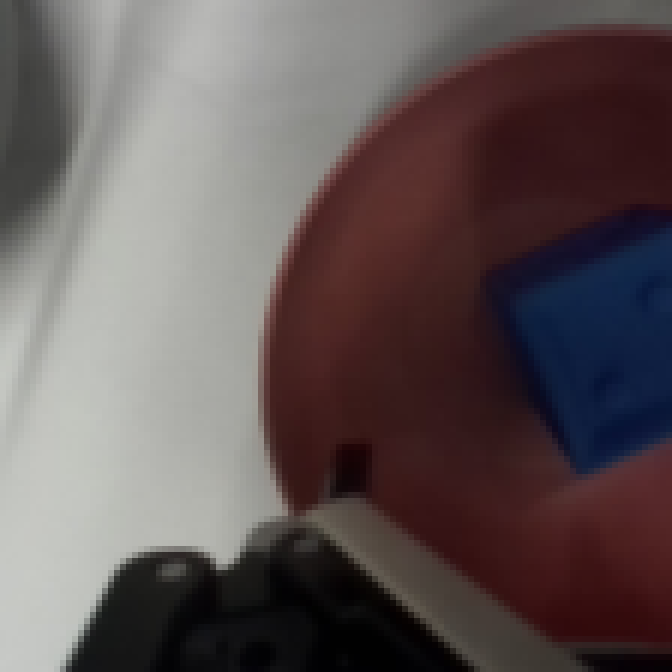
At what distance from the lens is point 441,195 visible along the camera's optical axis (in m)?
0.215

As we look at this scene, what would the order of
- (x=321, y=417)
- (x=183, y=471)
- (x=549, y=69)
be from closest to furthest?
1. (x=549, y=69)
2. (x=321, y=417)
3. (x=183, y=471)

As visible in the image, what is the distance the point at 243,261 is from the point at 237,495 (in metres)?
0.079

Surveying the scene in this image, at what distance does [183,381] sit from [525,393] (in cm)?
11.2

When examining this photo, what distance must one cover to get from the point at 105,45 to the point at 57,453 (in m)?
0.128

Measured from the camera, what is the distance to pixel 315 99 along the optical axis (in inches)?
8.88

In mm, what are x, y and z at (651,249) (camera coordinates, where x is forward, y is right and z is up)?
(179, 81, 23)

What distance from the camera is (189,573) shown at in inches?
3.97

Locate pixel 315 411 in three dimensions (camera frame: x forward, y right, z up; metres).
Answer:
(0.210, -0.006, -0.022)

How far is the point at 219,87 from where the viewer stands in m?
0.226

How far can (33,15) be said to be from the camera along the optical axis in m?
0.224

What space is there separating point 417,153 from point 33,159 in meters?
0.117

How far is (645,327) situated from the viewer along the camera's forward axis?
7.22 inches

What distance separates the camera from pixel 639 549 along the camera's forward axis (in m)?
0.234

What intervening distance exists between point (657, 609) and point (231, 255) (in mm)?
177

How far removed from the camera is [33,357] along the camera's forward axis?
9.55 inches

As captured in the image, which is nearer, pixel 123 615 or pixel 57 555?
pixel 123 615

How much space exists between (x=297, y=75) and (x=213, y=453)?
124 millimetres

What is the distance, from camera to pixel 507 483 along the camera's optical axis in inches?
9.53

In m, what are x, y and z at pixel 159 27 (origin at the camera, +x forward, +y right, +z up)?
(0.223, -0.051, 0.090)

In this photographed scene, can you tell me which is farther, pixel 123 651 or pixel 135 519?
pixel 135 519

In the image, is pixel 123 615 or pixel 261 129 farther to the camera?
pixel 261 129

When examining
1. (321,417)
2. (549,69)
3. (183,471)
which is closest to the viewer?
(549,69)
